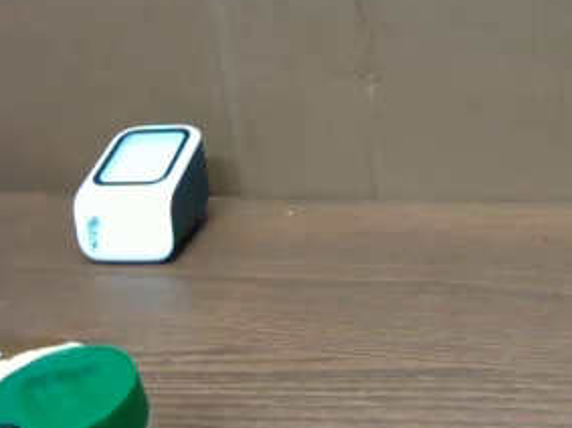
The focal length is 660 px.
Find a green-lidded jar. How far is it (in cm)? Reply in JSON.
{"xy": [73, 398], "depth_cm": 27.5}
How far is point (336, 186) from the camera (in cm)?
66.8
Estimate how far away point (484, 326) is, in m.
0.447
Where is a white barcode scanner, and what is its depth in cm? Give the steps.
Location: (140, 196)
Edge pixels: (77, 193), (207, 193)
Size in pixels = 207 − 77 = 130 px
Real size ≈ 11.1 cm
Distance from the camera = focal length × real size / size in pixels = 660 × 11.1 / 130 = 56.4 cm
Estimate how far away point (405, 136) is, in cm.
62.6
